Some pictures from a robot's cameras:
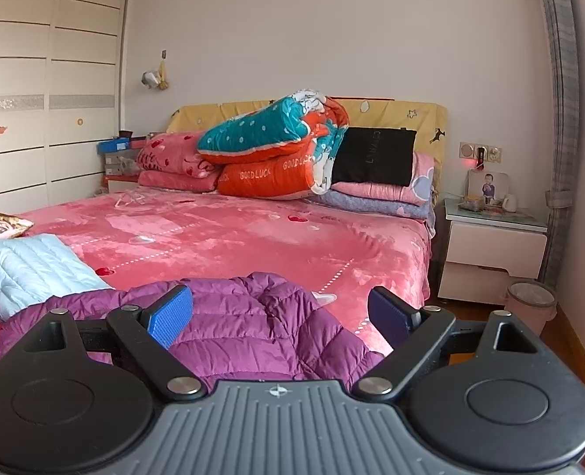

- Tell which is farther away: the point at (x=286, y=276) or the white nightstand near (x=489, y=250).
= white nightstand near (x=489, y=250)
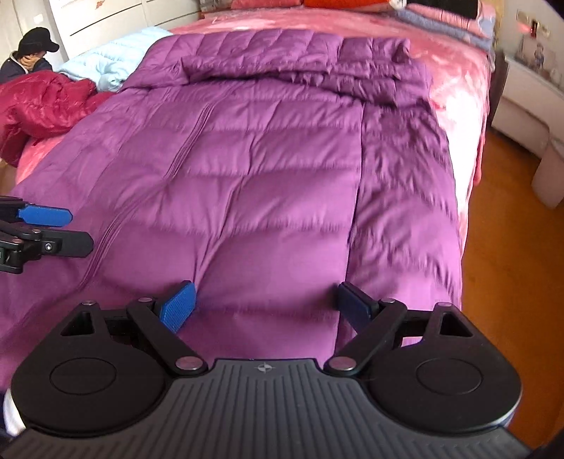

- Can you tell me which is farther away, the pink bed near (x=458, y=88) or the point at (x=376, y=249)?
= pink bed near (x=458, y=88)
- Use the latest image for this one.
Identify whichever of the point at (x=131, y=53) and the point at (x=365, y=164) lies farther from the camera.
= point at (x=131, y=53)
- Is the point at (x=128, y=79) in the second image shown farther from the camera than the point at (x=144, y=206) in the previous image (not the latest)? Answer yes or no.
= No.
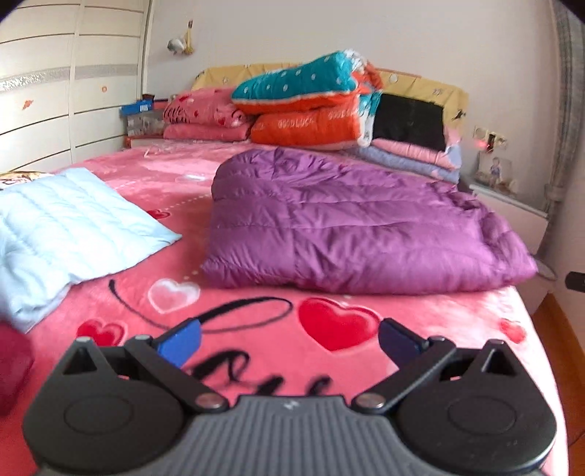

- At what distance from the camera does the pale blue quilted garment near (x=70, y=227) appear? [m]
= 0.23
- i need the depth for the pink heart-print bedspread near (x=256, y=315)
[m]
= 0.25
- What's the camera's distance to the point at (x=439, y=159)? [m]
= 1.02
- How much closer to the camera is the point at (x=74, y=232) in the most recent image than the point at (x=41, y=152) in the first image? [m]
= 1.63
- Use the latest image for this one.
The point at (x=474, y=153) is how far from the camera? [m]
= 1.27
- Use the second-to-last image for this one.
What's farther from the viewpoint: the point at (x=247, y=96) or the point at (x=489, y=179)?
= point at (x=489, y=179)
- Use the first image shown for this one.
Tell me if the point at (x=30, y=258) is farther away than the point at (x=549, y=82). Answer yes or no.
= No.
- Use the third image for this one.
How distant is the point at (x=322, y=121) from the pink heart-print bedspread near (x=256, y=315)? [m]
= 1.03
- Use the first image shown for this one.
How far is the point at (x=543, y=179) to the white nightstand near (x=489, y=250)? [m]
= 0.64
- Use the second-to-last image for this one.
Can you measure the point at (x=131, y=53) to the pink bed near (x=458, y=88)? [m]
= 0.71
